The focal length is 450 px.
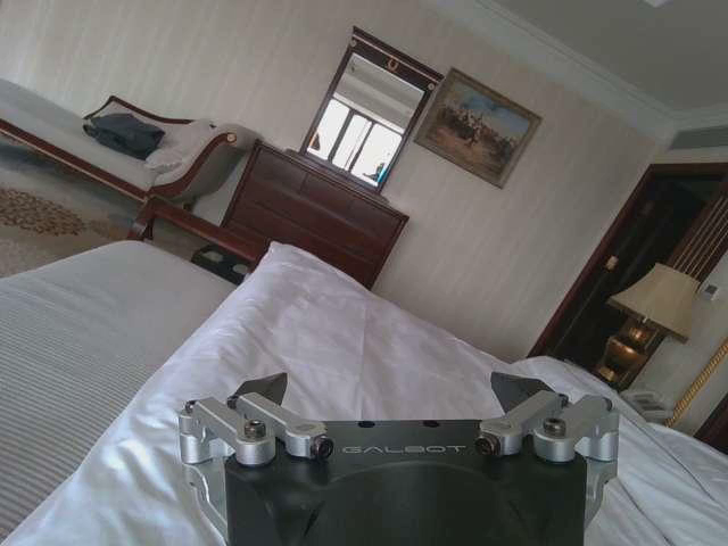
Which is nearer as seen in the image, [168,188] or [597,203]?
[168,188]

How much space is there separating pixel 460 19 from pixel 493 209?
1.43 m

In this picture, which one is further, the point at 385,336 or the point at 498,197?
the point at 498,197

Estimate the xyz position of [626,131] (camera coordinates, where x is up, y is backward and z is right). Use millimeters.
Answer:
(1160, -3480, 2034)

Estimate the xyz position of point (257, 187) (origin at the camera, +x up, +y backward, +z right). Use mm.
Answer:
(628, -3046, -737)

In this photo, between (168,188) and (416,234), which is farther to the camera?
(416,234)

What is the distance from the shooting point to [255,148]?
298.5 cm

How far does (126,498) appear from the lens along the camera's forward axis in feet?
1.47

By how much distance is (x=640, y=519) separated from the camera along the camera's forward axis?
1036 mm

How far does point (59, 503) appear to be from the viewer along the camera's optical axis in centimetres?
44.2

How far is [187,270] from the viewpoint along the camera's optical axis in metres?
1.53

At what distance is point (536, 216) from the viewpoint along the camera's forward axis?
11.904 ft

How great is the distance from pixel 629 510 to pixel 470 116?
2976 mm

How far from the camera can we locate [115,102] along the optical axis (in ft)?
10.73

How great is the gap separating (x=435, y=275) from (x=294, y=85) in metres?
1.84

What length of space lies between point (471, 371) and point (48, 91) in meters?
3.68

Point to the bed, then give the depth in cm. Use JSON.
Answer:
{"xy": [331, 342], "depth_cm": 105.5}

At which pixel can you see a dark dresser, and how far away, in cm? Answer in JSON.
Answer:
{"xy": [313, 209], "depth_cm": 309.8}

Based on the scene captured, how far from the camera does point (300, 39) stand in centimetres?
326.9
